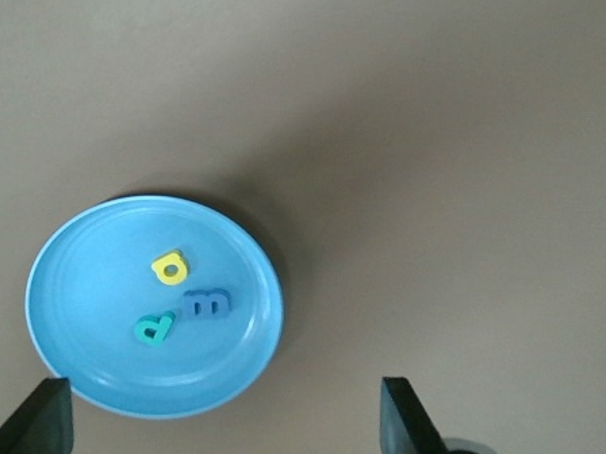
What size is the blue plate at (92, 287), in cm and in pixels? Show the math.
Real size ~ 19.6 cm
Edges: (26, 307), (282, 307)
Size in pixels = 282 - 26 = 256 px
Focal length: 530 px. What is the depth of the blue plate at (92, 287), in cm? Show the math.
Depth = focal length * real size / size in pixels = 530 * 19.6 / 256 = 40.6 cm
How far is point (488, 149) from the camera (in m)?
0.405
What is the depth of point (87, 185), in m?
0.396
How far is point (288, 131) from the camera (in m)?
0.392
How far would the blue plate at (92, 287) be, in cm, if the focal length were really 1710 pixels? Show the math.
Depth = focal length * real size / size in pixels = 1710 * 19.6 / 256 = 130.9 cm
